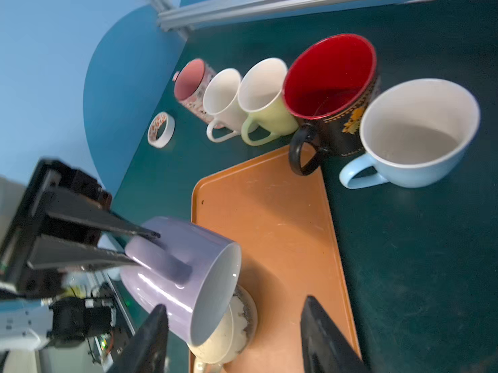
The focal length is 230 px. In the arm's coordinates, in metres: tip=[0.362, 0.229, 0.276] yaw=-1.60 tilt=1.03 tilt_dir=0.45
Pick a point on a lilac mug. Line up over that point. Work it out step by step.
Lilac mug: pixel (186, 276)
Where the gripper would land: (344, 294)
Offset right in the picture ≈ -0.056 m
Offset up in the picture ≈ 0.015 m
Picture right, in the arm's axes = (cos(yaw), sin(yaw)) = (cos(-1.60), sin(-1.60)) = (-0.029, -1.000)
Picture up, in the arm's axes = (-sin(yaw), cos(yaw)) = (1.000, -0.029)
Move = offset right × picture right + offset up × picture up = -0.056 × (-0.029, -1.000) + 0.015 × (1.000, -0.029) = (0.017, 0.056) m
New position = tip + move = (0.362, 0.229) + (0.017, 0.056) = (0.379, 0.285) m
Length of the move = √(0.017² + 0.056²) = 0.059 m
Lined up before moving (within 0.02 m)? 0.059 ≥ 0.02, so no
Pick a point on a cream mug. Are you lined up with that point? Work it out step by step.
Cream mug: pixel (233, 335)
Where the gripper would land: (344, 294)
Offset right in the picture ≈ -0.125 m
Offset up in the picture ≈ -0.044 m
Picture right, in the arm's axes = (cos(yaw), sin(yaw)) = (cos(-1.60), sin(-1.60)) = (-0.029, -1.000)
Picture up, in the arm's axes = (-sin(yaw), cos(yaw)) = (1.000, -0.029)
Move = offset right × picture right + offset up × picture up = -0.125 × (-0.029, -1.000) + (-0.044) × (1.000, -0.029) = (-0.040, 0.126) m
New position = tip + move = (0.362, 0.229) + (-0.040, 0.126) = (0.322, 0.355) m
Length of the move = √((-0.040)² + 0.126²) = 0.132 m
Lined up (within 0.02 m)? 0.132 ≥ 0.02, so no
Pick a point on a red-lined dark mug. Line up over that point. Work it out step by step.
Red-lined dark mug: pixel (332, 83)
Where the gripper would land: (344, 294)
Offset right in the picture ≈ 0.043 m, after correcting for the viewing angle (in raw pixels, the point is left of the landing spot)
Offset up in the picture ≈ 0.258 m
Picture right, in the arm's axes = (cos(yaw), sin(yaw)) = (cos(-1.60), sin(-1.60)) = (-0.029, -1.000)
Picture up, in the arm's axes = (-sin(yaw), cos(yaw)) = (1.000, -0.029)
Move = offset right × picture right + offset up × picture up = 0.043 × (-0.029, -1.000) + 0.258 × (1.000, -0.029) = (0.257, -0.050) m
New position = tip + move = (0.362, 0.229) + (0.257, -0.050) = (0.619, 0.179) m
Length of the move = √(0.257² + (-0.050)²) = 0.262 m
Lined up before moving (within 0.02 m)? 0.262 ≥ 0.02, so no
